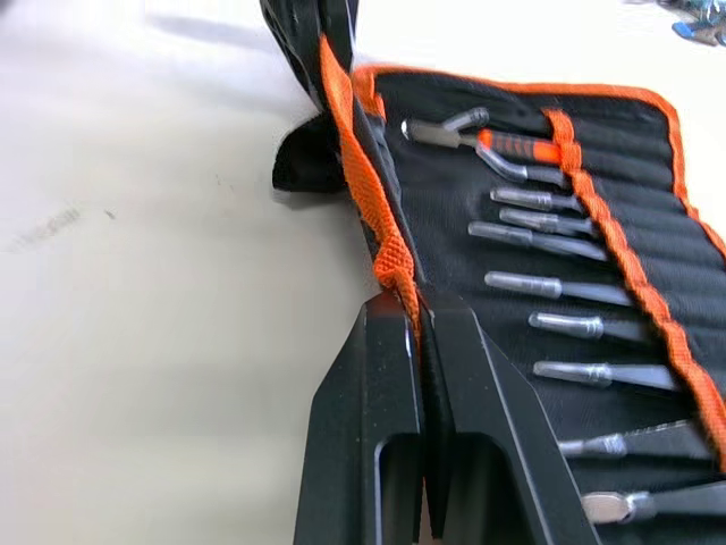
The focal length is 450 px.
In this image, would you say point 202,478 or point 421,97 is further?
point 421,97

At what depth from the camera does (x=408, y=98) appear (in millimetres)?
171

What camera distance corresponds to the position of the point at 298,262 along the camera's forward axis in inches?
5.06

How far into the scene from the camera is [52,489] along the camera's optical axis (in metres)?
0.083

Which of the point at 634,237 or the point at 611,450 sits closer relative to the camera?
the point at 611,450

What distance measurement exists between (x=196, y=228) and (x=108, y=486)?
6.9 centimetres

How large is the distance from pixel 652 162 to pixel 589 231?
6.8 cm

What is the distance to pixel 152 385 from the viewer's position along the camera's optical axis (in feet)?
0.323

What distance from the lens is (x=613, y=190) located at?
0.563 feet

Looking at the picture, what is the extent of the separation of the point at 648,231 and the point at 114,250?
0.178m

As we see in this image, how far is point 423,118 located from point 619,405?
0.381 ft

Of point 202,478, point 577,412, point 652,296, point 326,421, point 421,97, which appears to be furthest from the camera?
point 421,97

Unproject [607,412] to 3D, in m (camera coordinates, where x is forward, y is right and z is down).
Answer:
(0.112, 0.062, 0.036)

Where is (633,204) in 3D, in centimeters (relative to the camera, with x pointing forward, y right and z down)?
(17.0, 10.5, -2.5)

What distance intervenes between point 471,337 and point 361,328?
18mm

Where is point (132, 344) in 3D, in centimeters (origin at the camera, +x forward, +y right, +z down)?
(10.3, -5.4, 1.7)

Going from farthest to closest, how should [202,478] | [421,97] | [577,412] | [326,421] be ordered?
[421,97]
[577,412]
[202,478]
[326,421]

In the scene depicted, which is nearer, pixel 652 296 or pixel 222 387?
pixel 222 387

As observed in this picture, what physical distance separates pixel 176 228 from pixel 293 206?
0.036 m

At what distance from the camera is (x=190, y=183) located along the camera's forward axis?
0.137 metres

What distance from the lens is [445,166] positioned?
0.156 meters

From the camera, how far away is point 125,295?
11.0 centimetres

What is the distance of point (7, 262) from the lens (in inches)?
4.26
